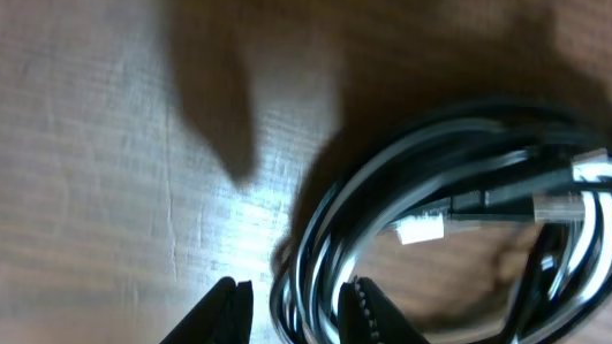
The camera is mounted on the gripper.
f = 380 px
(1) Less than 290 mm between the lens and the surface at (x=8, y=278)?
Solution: yes
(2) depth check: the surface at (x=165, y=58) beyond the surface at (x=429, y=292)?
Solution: no
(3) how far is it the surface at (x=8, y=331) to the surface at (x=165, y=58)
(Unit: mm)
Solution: From the surface at (x=8, y=331) to the surface at (x=165, y=58) it is 123 mm.
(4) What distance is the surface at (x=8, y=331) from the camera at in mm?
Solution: In this image, the depth of the surface at (x=8, y=331) is roughly 135 mm.
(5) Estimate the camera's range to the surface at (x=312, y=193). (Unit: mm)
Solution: Measured from the camera, the surface at (x=312, y=193) is 117 mm away.
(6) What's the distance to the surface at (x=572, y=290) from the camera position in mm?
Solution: The camera sees the surface at (x=572, y=290) at a depth of 125 mm.
